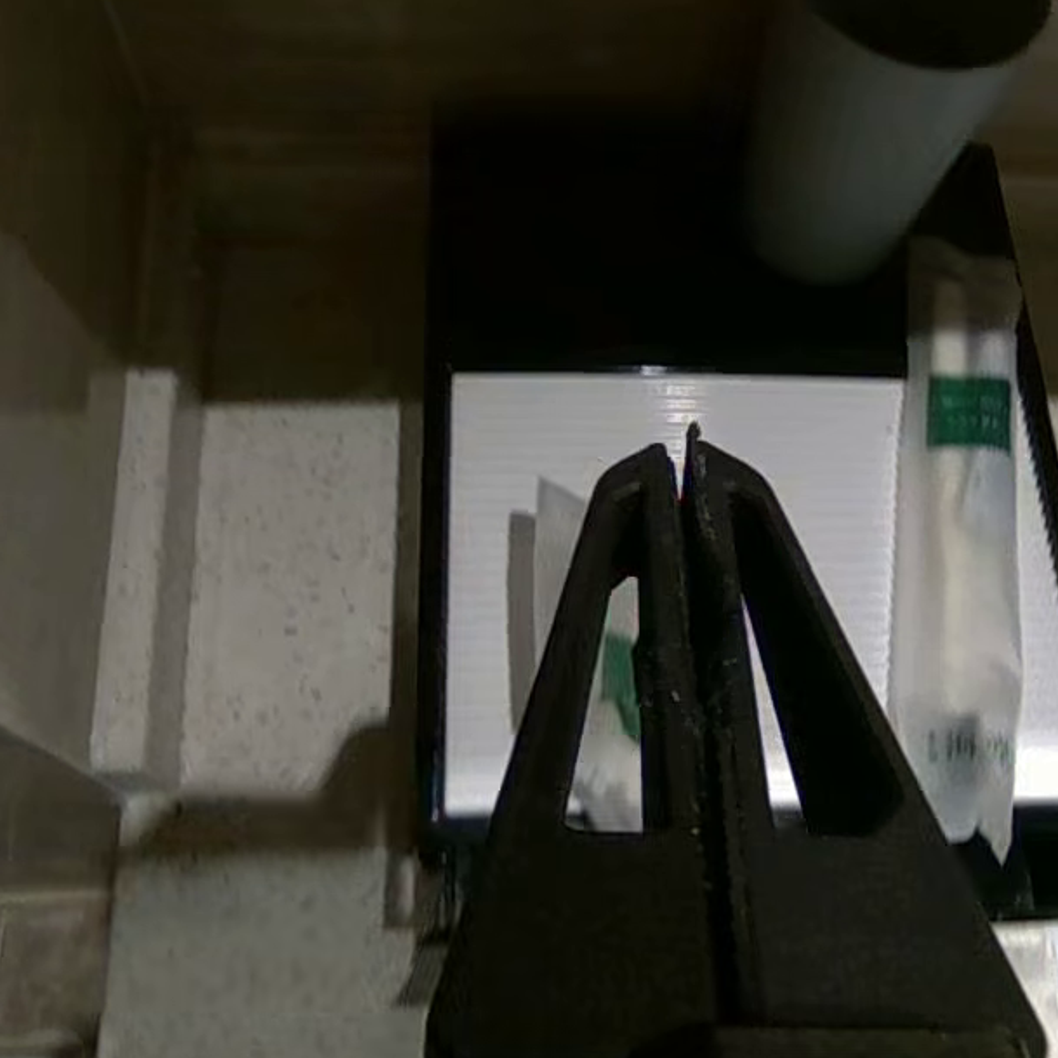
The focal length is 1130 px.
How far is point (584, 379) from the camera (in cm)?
37.8
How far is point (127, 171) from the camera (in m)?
0.40
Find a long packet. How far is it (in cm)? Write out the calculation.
Location: (958, 598)
Edge pixels: (894, 548), (1016, 553)
Size in the image = √((1016 − 894)² + (553 − 548)²) = 122 px
Actual size ≈ 3.9 cm
Depth = focal length × actual size ÷ size in the image = 1130 × 3.9 ÷ 122 = 36.1 cm
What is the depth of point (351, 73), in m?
0.41
